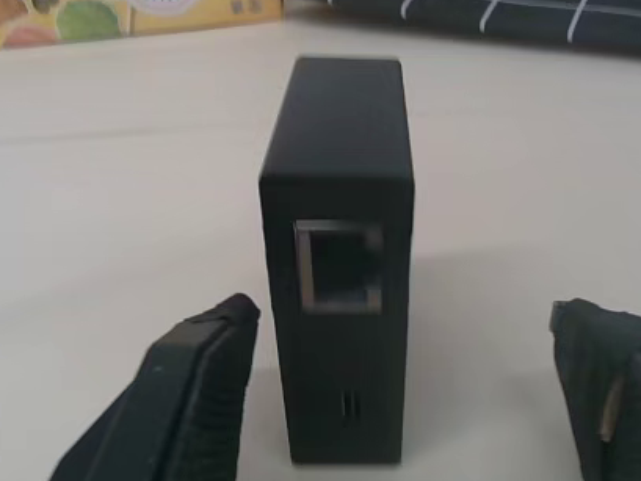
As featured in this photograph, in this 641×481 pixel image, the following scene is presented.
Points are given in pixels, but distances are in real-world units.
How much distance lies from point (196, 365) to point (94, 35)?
0.291 meters

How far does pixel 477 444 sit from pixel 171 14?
11.35 inches

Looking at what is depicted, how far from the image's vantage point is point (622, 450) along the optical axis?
7.6 cm

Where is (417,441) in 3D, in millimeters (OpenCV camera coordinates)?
(17, 35, 104)

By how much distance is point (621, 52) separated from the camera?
26.8 centimetres

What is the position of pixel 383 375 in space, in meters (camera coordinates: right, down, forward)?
(0.009, 0.020, 0.089)

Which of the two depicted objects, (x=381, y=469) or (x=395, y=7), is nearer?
(x=381, y=469)

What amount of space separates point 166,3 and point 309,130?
10.46 inches

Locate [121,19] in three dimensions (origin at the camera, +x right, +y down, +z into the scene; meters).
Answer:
(-0.101, -0.112, 0.323)

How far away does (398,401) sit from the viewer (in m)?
0.091

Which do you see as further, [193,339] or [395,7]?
[395,7]

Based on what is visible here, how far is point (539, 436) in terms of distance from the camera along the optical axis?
0.101 m

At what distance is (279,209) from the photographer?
0.078 m

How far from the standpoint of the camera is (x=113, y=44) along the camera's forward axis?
1.040 feet

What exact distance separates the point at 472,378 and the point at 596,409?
1.19 inches

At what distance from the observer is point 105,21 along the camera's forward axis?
0.322 meters

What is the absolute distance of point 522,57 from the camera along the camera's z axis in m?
0.269

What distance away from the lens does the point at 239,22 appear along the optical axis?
1.092 ft

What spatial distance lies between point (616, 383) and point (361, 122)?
51 mm
